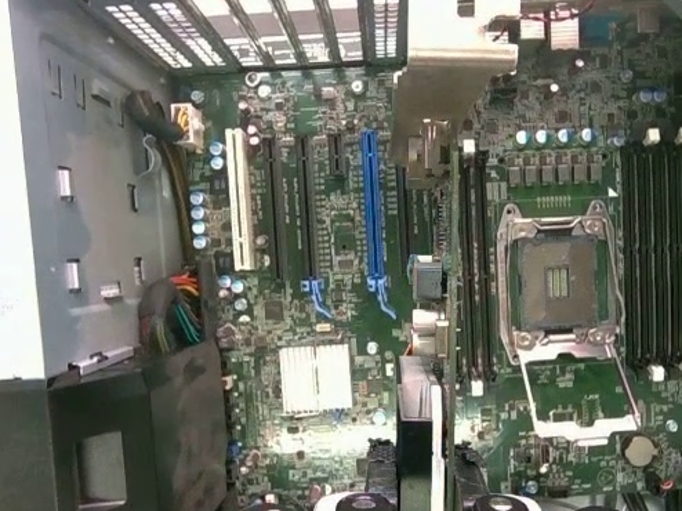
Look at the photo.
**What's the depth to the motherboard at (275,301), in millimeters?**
347 mm.

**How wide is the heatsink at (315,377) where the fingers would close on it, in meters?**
0.044 m, roughly.

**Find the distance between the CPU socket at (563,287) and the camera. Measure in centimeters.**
Close to 34.9 cm.

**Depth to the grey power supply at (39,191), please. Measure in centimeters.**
20.8 cm or so.

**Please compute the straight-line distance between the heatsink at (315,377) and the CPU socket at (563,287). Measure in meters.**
Just about 0.169 m.

